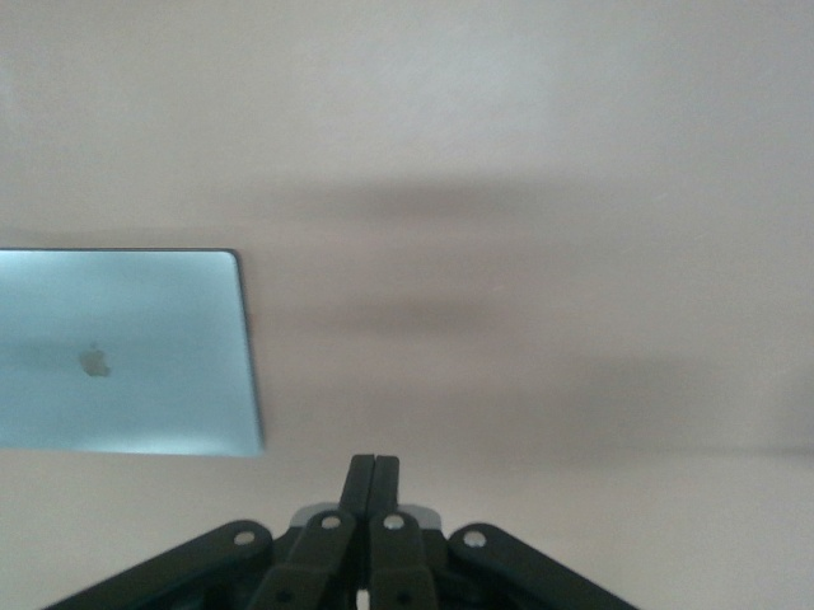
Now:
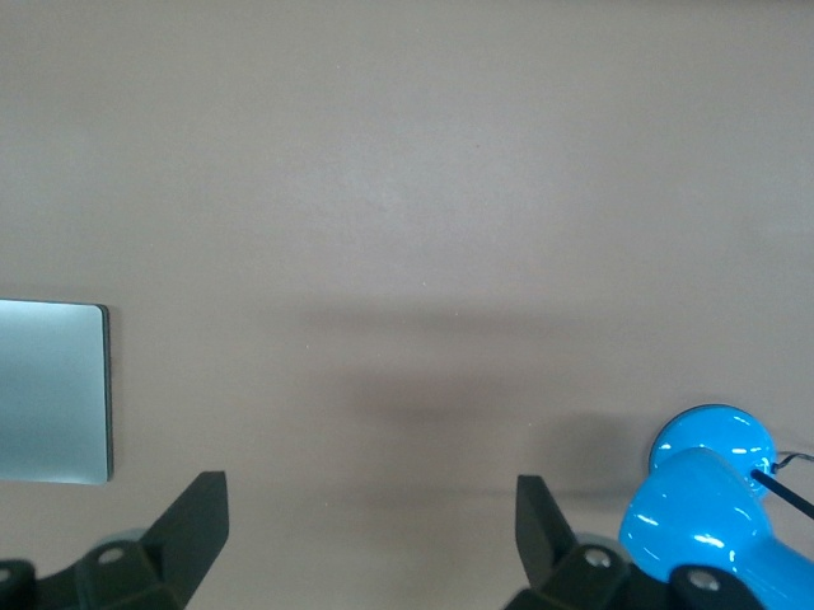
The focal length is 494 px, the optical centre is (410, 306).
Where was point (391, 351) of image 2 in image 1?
[607, 285]
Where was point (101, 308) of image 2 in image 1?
[231, 253]
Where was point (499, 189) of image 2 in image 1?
[789, 42]
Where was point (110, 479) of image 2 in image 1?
[263, 449]
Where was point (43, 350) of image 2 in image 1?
[169, 308]
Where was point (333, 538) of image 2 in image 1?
[524, 499]
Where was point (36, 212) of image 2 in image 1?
[131, 132]
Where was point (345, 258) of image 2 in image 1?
[551, 164]
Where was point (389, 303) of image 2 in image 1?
[610, 222]
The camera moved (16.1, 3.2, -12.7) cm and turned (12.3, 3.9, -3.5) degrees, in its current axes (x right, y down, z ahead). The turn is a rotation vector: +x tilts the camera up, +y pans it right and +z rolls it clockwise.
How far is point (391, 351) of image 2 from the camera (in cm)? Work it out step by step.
In image 1: (607, 285)
Lens distortion: small
Without the rotation = (607, 285) rotated by (-12.3, -3.9, 3.5) degrees = (569, 402)
Shift in x = 569 - 391 = 178 px
Pixels from centre = 569 - 410 = 159 px
Depth = (focal length * move right - pixels from centre * move ahead) / shift = (494 * 16.1 - 159 * (-12.7)) / 178 = (7953.4 - (-2019.3)) / 178 = 9972.7 / 178 = 56.0 cm
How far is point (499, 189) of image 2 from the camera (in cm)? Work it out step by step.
In image 1: (789, 42)
Lens distortion: small
Without the rotation = (789, 42) rotated by (-12.3, -3.9, 3.5) degrees = (722, 194)
Shift in x = 722 - 499 = 223 px
Pixels from centre = 722 - 410 = 312 px
Depth = (focal length * move right - pixels from centre * move ahead) / shift = (494 * 16.1 - 312 * (-12.7)) / 223 = (7953.4 - (-3962.4)) / 223 = 11915.8 / 223 = 53.4 cm
